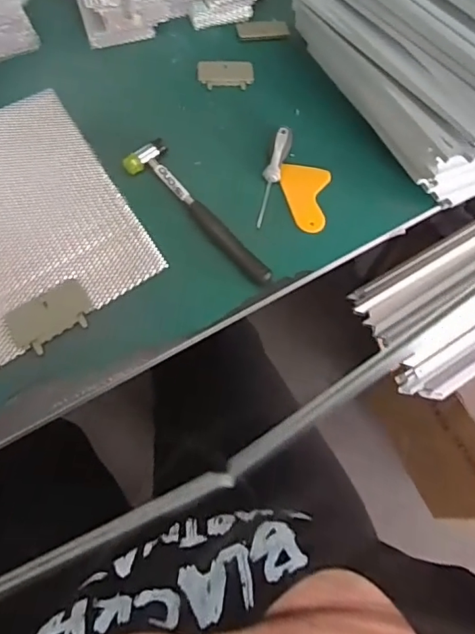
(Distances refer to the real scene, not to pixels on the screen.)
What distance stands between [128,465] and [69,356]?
24.36 inches

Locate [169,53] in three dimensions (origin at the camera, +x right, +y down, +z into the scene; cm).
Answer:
(-10.8, -41.3, 69.7)

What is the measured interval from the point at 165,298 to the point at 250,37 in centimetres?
45.6

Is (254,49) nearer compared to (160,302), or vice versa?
(160,302)

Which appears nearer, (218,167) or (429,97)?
(429,97)

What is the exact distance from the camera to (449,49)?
0.479 metres

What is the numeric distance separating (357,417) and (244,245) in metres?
0.680

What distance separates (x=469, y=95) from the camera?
494 mm

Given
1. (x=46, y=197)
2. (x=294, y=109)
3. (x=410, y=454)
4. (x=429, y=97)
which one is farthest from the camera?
(x=410, y=454)

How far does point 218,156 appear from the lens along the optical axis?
643 millimetres

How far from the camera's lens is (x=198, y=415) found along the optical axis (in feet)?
2.576

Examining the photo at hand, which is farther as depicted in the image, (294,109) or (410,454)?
(410,454)

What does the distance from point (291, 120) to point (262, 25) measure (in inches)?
7.85

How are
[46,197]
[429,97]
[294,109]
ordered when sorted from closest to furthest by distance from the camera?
1. [429,97]
2. [46,197]
3. [294,109]

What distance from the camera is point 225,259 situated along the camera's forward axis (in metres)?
0.599

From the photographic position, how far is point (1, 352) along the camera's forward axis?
54.8 centimetres

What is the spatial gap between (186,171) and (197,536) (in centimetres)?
40.1

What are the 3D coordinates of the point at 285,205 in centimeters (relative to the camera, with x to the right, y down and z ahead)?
(6.1, -14.9, 63.4)

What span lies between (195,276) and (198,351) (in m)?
0.226

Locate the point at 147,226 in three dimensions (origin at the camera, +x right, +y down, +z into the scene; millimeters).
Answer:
(-113, -115, 601)

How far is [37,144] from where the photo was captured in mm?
620

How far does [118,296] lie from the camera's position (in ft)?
1.896

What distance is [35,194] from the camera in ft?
1.957
